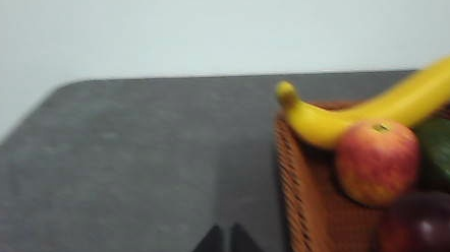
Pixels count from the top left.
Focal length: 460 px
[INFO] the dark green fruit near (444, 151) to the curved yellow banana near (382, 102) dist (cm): 7.5
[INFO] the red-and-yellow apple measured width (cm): 6.8
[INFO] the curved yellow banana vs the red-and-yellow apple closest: red-and-yellow apple
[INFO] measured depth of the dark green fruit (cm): 39.2
